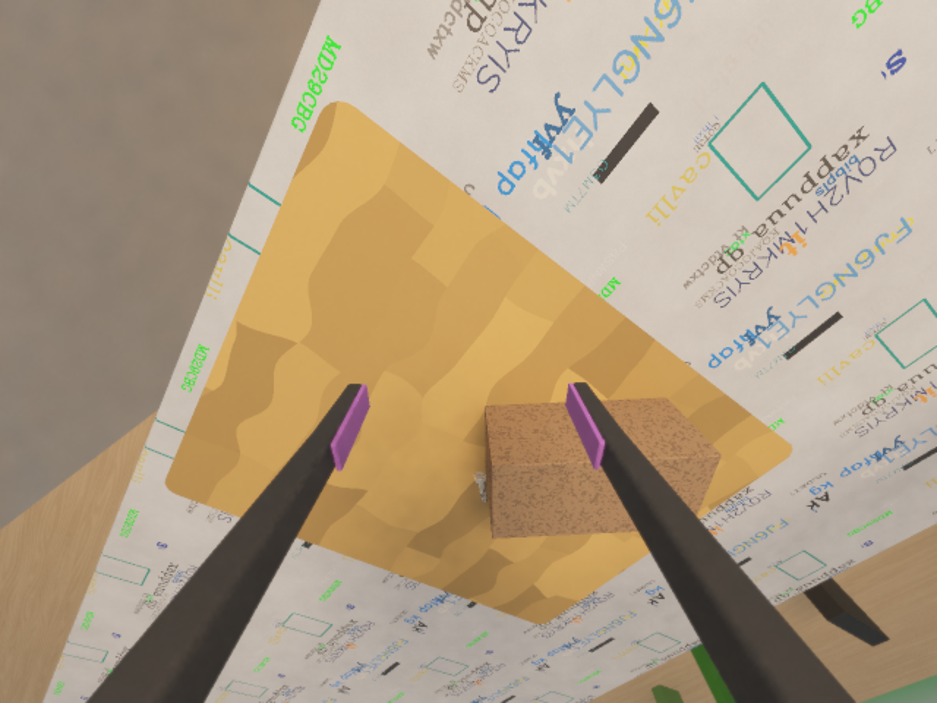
- How far does the box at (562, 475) lie from the point of view of this shot in centimeters?
- 20.5 cm
- How far does the bolt sit from the gripper fingertips in centimeters?
- 18.8 cm
- Seen from my wrist camera, is the box above or below my line, and how far in centimeters?
- down: 9.5 cm
- You're looking through the wrist camera. How would you move to aim straight at the spot at (721, 223) in centimeters?
- right: 15.2 cm and up: 4.4 cm
- Please tell me the depth of the spot at (558, 385) as seen from the camera. Measure in centimeters.
- 25.0 cm
- What's the sideways correction so the jaws line up with the box in centimeters?
- right: 5.8 cm
